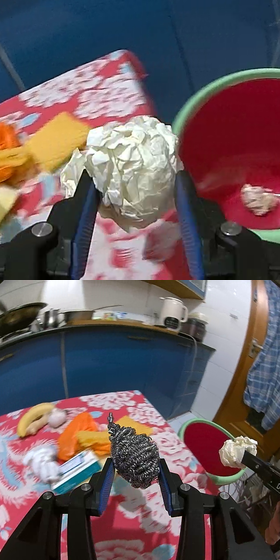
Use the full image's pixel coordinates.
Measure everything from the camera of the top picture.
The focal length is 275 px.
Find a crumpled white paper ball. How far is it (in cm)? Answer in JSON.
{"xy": [135, 169], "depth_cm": 10.4}
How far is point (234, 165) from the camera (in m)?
0.431
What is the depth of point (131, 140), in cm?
11.1
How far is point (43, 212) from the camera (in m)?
0.266
